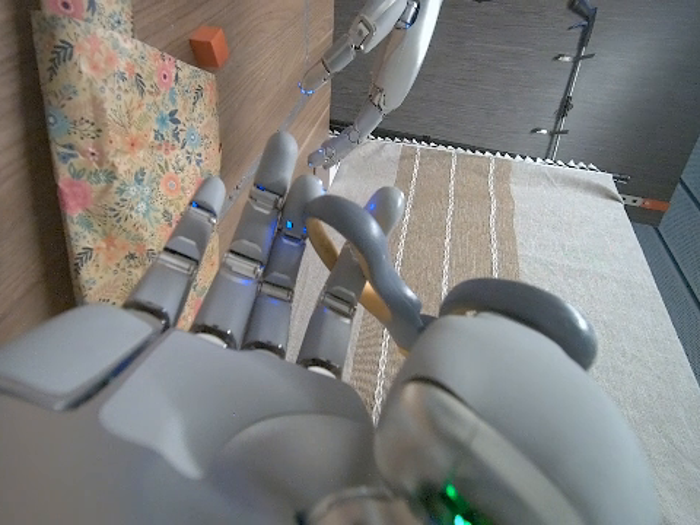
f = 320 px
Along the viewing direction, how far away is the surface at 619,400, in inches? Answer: 24.6 in.
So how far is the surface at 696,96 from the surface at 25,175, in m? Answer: 2.457 m.
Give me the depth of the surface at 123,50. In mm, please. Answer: 210 mm.
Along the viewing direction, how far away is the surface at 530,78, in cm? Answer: 175.4 cm.
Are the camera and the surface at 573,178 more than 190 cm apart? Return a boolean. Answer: False
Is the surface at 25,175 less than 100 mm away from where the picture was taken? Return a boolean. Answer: False
